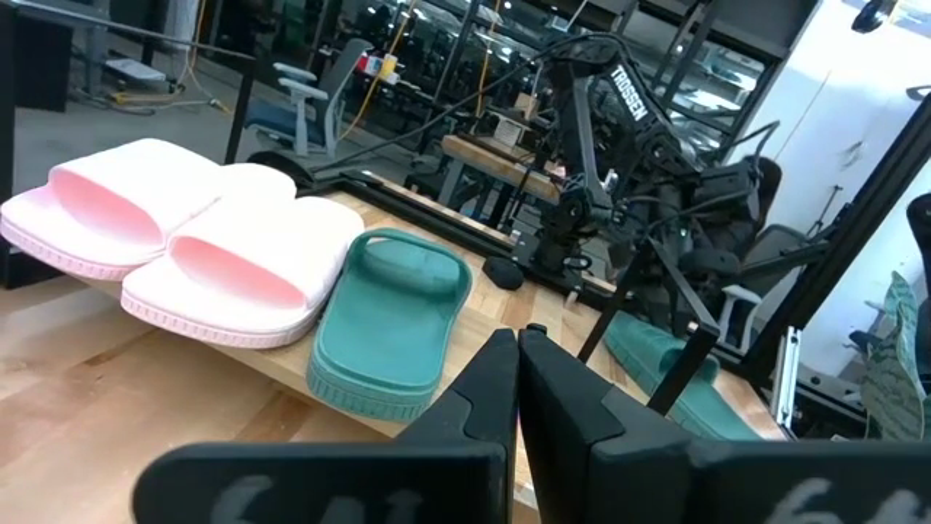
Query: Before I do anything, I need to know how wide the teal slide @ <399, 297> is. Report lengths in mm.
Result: Just about 81 millimeters.
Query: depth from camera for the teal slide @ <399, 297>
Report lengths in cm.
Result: About 33.6 centimeters from the camera.
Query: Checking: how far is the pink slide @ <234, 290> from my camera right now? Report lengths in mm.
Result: Somewhere near 289 millimeters.
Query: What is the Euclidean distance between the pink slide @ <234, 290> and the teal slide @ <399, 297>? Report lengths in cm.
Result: Around 10.6 centimeters.
